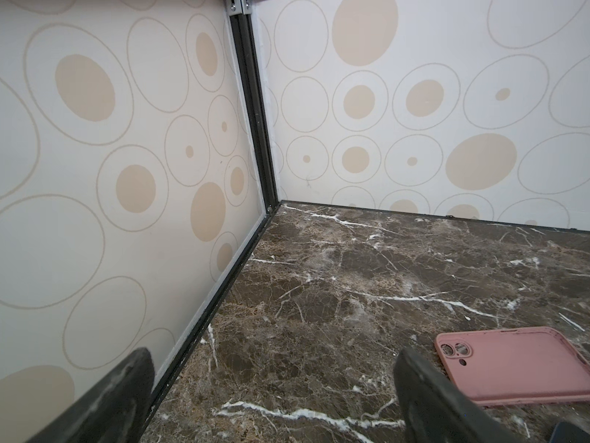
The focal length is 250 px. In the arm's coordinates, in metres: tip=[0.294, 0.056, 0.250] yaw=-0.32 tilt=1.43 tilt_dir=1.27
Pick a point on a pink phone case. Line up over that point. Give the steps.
Pink phone case: at (506, 366)
Going straight down, the gripper lands: below the image
Offset right in the image: about 0.249 m
Offset up in the image: about 0.096 m
Image right, in the arm's axes = (cos(yaw), sin(yaw)) = (cos(-0.32), sin(-0.32)) = (0.949, -0.315)
Image up, in the arm's axes = (-sin(yaw), cos(yaw)) = (0.315, 0.949)
Move = offset right * image right + offset up * image up = 0.249 * (0.949, -0.315) + 0.096 * (0.315, 0.949) = (0.267, 0.013) m
New position = tip + move = (0.294, 0.056) + (0.267, 0.013) = (0.561, 0.069) m
Distance to move = sqrt(0.267^2 + 0.013^2) = 0.267 m
Lined up to begin with (within 0.02 m)? 0.267 >= 0.02, so no
